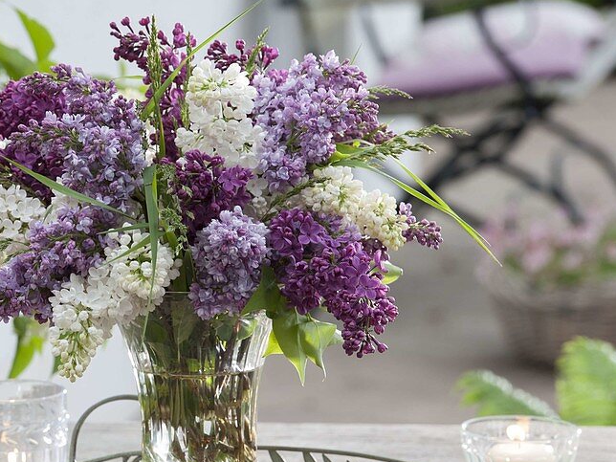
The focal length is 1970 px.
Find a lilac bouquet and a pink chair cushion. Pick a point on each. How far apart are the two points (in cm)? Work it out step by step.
Lilac bouquet: at (183, 195), depth: about 120.9 cm
Pink chair cushion: at (512, 30), depth: about 427.4 cm
Offset across the image: about 92.9 cm
Depth offset = 427.4 - 120.9 = 306.5 cm
Distance = sqrt(offset across the image^2 + depth offset^2) = sqrt(92.9^2 + 306.5^2) = 320.3 cm
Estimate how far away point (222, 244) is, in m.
1.177
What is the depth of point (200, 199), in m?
1.224
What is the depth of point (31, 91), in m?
1.235
